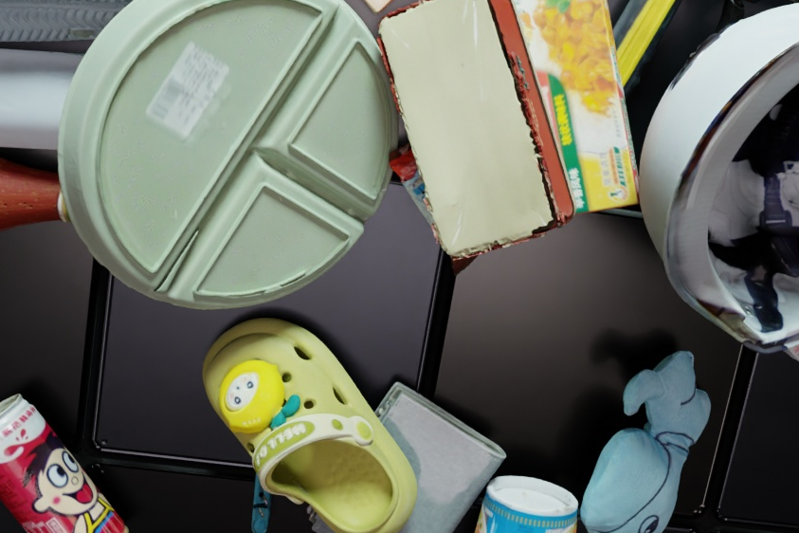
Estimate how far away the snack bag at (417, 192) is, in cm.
62.7
